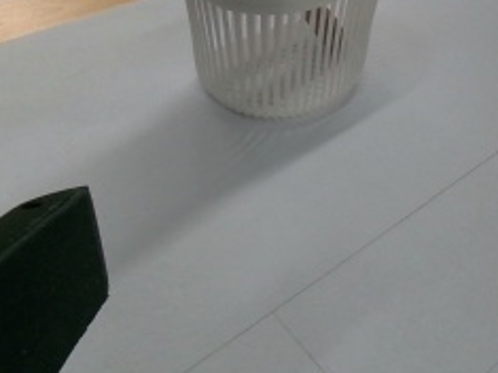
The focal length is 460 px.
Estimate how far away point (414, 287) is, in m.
0.255
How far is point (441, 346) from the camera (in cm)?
23.6
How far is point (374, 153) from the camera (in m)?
0.310
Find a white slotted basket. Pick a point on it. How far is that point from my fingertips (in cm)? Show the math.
Where the fingertips would meet: at (323, 226), depth ≈ 10.8 cm
White slotted basket: at (278, 39), depth ≈ 26.2 cm
Forward = object depth - fingertip depth = 26.2 - 10.8 = 15.4 cm
Right of the fingertips ≈ -1.9 cm
Down from the fingertips ≈ -11.3 cm
Total distance = √(forward² + right² + down²) = √(15.4² + (-1.9)² + (-11.3)²) = 19.2 cm
